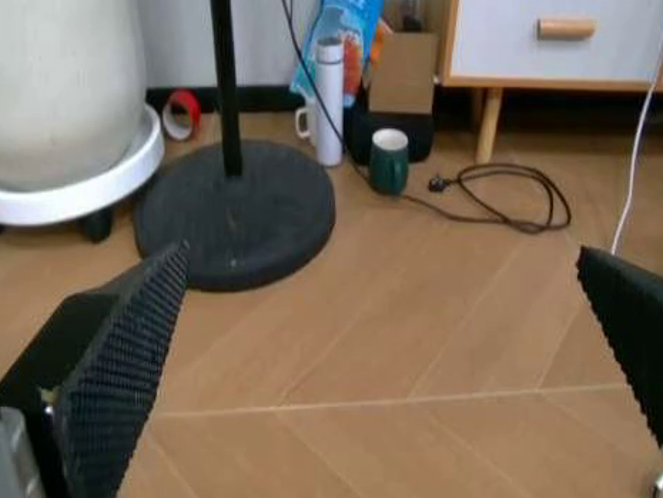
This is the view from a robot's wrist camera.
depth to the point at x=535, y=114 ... 1367 mm
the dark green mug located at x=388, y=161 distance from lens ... 1017 mm
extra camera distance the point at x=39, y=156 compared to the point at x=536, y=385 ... 114 mm
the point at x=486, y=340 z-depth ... 775 mm
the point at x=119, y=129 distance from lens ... 908 mm
